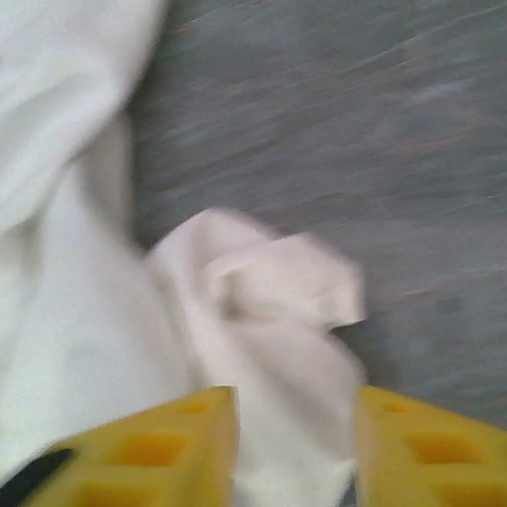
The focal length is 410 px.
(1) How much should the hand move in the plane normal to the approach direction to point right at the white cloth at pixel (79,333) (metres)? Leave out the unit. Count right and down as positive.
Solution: (-0.079, 0.021)
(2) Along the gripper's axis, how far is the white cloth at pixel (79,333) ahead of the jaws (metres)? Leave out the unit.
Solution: 0.054
